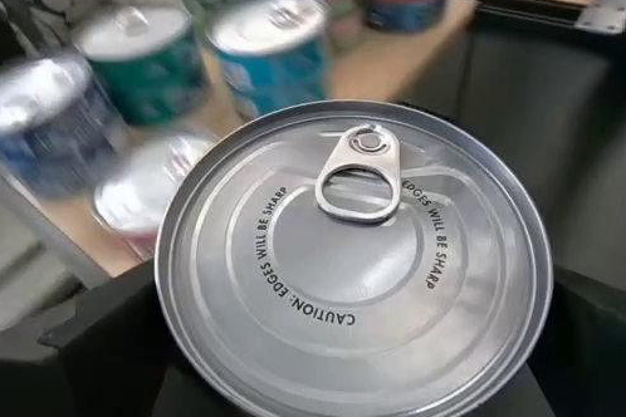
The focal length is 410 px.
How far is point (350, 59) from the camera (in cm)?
36.6
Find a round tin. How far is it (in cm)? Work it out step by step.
Location: (355, 260)
Edges: (155, 259), (551, 259)
Span in the image = 551 - 155 = 396 px
Physical span ≈ 8.6 cm
Distance = focal length * physical span / span in the image = 410 * 8.6 / 396 = 8.9 cm
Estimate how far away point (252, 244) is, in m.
0.095
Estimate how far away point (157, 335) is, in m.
0.085
